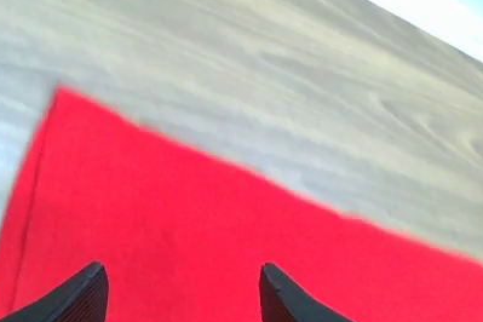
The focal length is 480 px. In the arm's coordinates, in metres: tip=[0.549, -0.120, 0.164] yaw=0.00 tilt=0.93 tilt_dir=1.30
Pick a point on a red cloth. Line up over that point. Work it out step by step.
Red cloth: pixel (182, 226)
Going straight down, the gripper lands at: (110, 250)
Offset right in the image ≈ 0.044 m
Offset up in the image ≈ 0.014 m
Image right, in the arm's axes = (cos(yaw), sin(yaw)) = (cos(0.00), sin(0.00)) = (1.000, 0.000)
Image up, in the arm's axes = (-sin(yaw), cos(yaw)) = (0.000, 1.000)
Move = offset right * image right + offset up * image up = 0.044 * (1.000, 0.000) + 0.014 * (0.000, 1.000) = (0.044, 0.014) m
Goal = tip + move = (0.549, -0.120) + (0.044, 0.014) = (0.593, -0.106) m
Length of the move = sqrt(0.044^2 + 0.014^2) = 0.046 m
Already lined up (within 0.02 m)? 0.046 >= 0.02, so no
